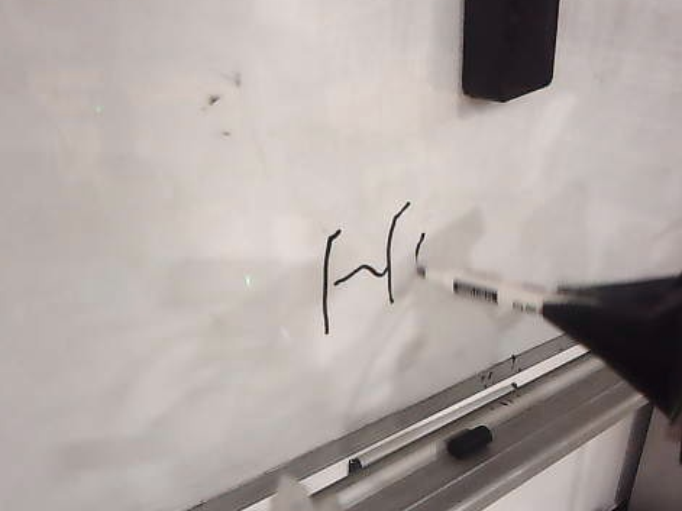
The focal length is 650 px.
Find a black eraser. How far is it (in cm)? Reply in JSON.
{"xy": [511, 16], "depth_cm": 34.7}
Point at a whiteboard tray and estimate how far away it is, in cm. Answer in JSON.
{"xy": [530, 429], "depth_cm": 50.7}
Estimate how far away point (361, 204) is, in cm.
36.6
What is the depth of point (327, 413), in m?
0.42
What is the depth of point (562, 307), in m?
0.35
